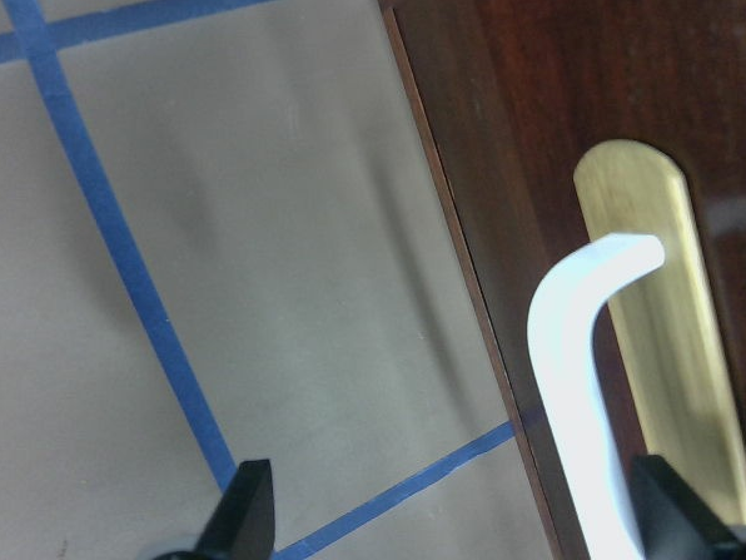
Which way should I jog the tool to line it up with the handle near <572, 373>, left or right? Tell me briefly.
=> From the hand's current position, the handle near <572, 373> is to the right.
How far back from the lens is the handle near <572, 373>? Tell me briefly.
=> The handle near <572, 373> sits 13.8 cm from the camera.
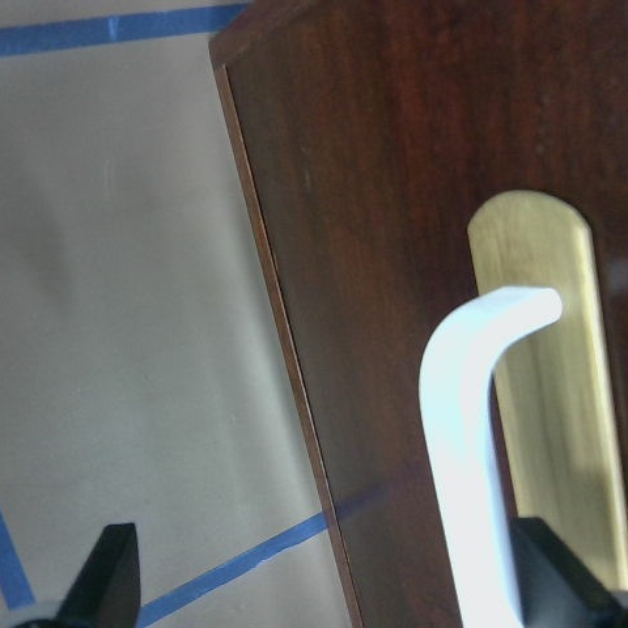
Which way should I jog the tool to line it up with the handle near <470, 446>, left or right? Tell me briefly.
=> From the hand's current position, the handle near <470, 446> is to the right.
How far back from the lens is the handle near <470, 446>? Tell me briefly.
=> The handle near <470, 446> sits 13.0 cm from the camera.
